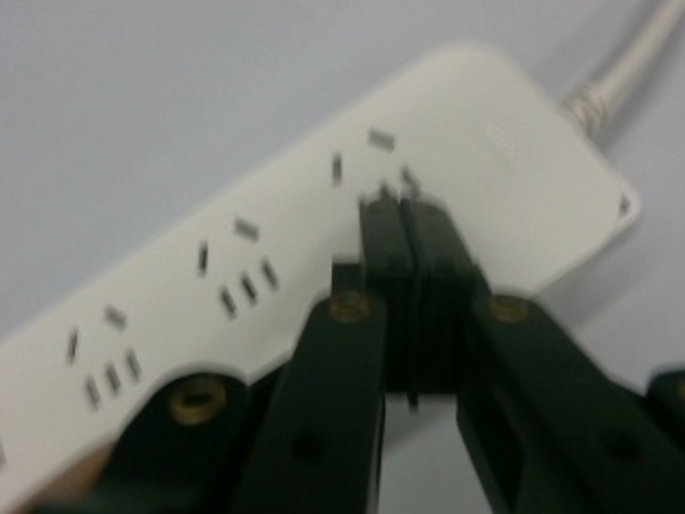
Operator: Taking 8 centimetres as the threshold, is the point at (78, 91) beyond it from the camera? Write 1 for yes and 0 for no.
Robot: 1
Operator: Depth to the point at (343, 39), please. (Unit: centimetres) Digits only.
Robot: 17.0
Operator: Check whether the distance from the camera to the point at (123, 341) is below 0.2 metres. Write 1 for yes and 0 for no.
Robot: 1
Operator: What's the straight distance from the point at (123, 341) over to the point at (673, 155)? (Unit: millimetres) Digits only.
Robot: 162
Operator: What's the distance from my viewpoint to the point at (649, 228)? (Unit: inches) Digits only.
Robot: 5.0
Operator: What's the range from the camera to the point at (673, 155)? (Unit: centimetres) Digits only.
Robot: 13.1
